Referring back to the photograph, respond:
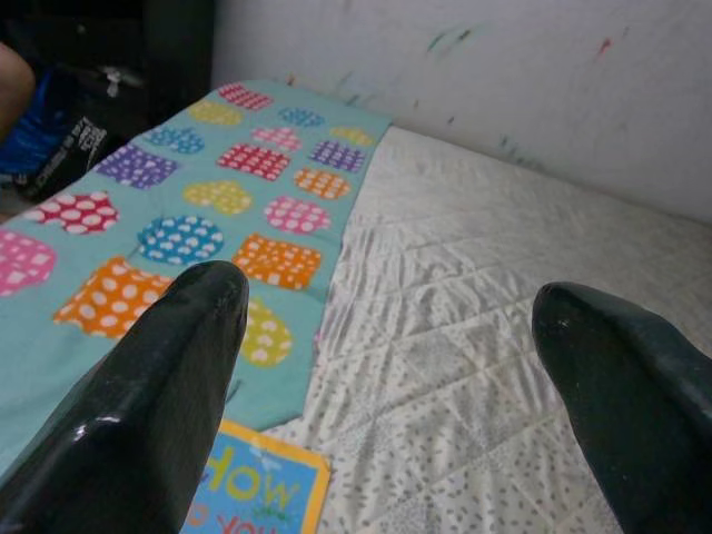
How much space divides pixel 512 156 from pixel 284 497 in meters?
1.298

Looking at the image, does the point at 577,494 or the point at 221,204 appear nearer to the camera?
the point at 577,494

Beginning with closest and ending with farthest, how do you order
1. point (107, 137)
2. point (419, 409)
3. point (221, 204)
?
point (419, 409), point (221, 204), point (107, 137)

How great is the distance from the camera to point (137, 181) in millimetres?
802

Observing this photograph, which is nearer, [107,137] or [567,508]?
[567,508]

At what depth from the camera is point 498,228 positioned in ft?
3.359

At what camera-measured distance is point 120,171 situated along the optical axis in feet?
2.665

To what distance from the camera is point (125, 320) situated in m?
0.552

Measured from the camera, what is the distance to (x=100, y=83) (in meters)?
1.154

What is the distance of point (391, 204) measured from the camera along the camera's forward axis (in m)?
0.984

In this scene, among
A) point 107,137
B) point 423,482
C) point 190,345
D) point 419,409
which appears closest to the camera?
point 190,345

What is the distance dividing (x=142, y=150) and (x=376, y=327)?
59.5cm

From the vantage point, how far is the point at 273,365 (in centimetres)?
55.2

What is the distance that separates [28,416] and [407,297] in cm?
50.5

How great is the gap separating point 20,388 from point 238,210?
17.51 inches

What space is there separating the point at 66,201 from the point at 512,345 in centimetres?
73.1

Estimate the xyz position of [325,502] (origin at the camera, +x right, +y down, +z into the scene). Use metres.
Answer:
(-0.034, 0.227, 0.441)

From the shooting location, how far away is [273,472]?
44.2 cm

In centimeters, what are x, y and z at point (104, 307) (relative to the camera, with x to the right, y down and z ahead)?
(-31.5, 4.8, 55.7)

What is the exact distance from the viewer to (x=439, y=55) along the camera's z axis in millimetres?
1331

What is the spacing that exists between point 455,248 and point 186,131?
635 millimetres

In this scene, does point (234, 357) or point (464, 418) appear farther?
point (464, 418)

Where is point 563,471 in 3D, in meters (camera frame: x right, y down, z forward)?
(0.241, 0.240, 0.537)
